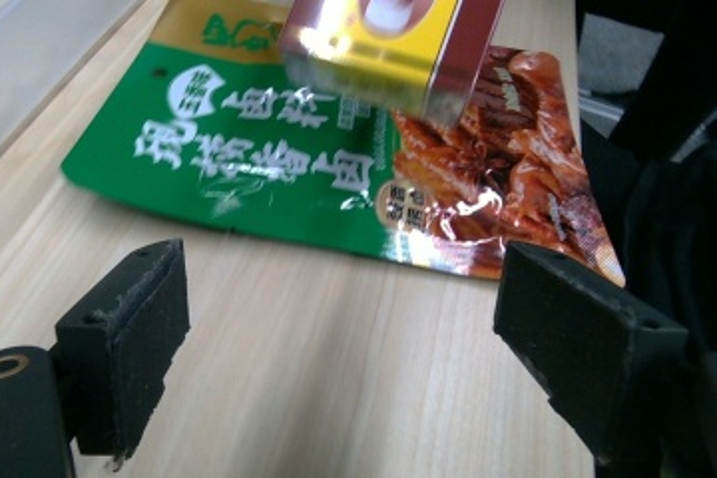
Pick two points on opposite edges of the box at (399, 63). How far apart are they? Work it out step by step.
Physical size ~ 5.4 cm
Endpoints: (285, 63), (478, 63)
Size in pixels = 478 - 285 = 193 px
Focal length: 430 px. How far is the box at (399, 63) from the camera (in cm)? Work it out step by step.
Distance from the camera = focal length * physical size / size in pixels = 430 * 5.4 / 193 = 12.0 cm
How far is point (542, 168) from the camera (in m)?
0.20
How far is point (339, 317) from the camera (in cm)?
16.3
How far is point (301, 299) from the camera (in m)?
0.17
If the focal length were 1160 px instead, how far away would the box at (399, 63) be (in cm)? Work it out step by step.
Distance from the camera = focal length * physical size / size in pixels = 1160 * 5.4 / 193 = 32.5 cm
